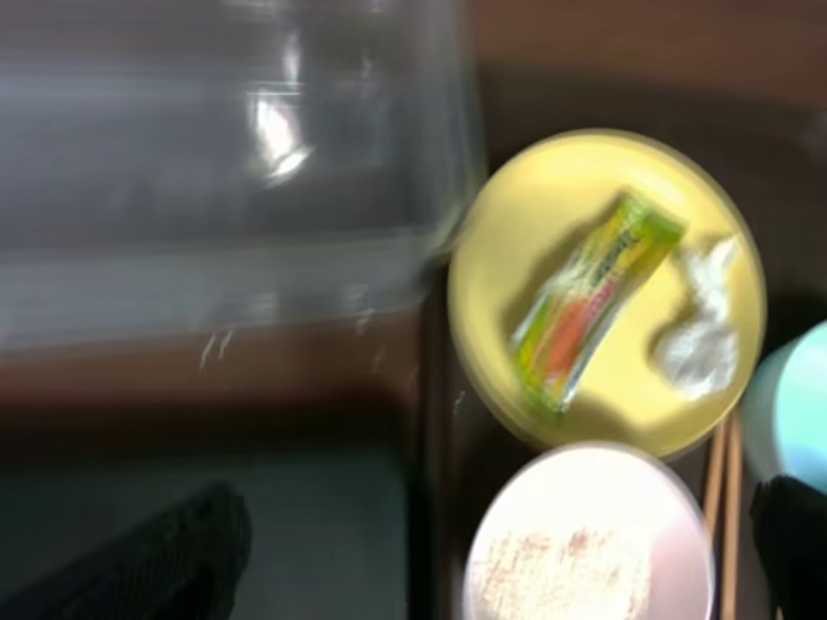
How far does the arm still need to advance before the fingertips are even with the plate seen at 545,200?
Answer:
approx. 25.1 centimetres
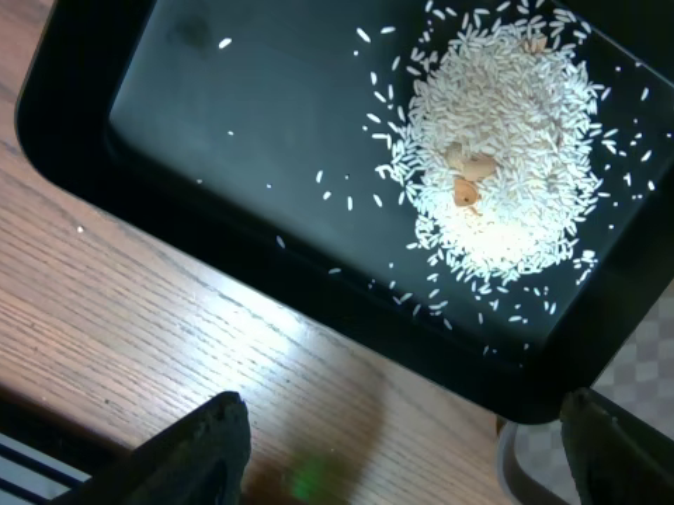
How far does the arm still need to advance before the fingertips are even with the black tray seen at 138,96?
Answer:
approx. 15.0 centimetres
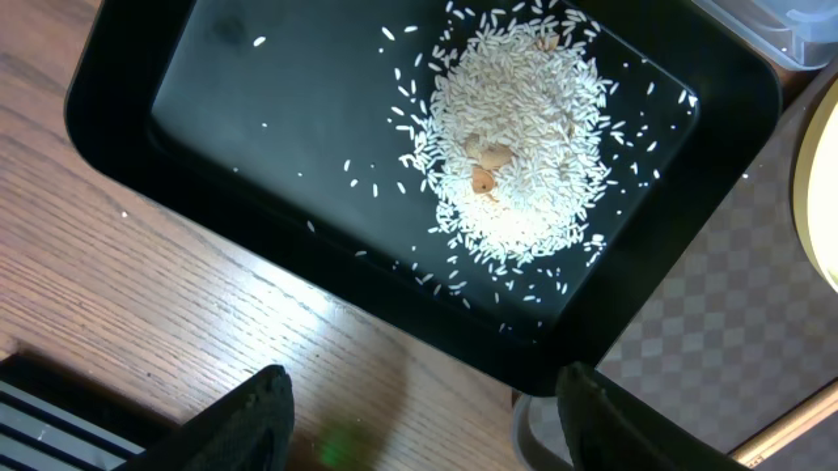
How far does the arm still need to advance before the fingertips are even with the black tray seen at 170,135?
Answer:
approx. 14.6 centimetres
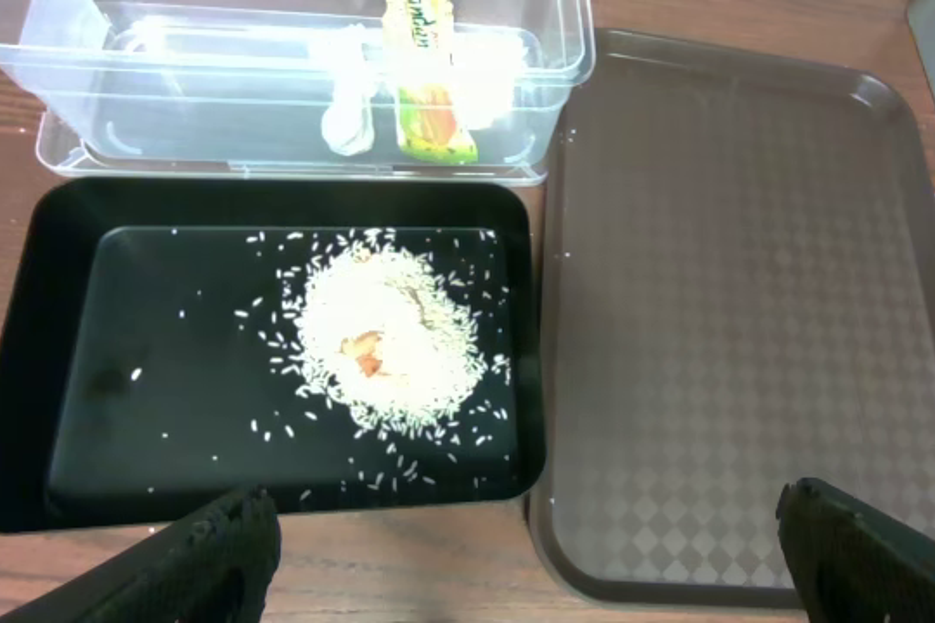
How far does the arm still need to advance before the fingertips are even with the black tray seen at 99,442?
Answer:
approx. 16.5 centimetres
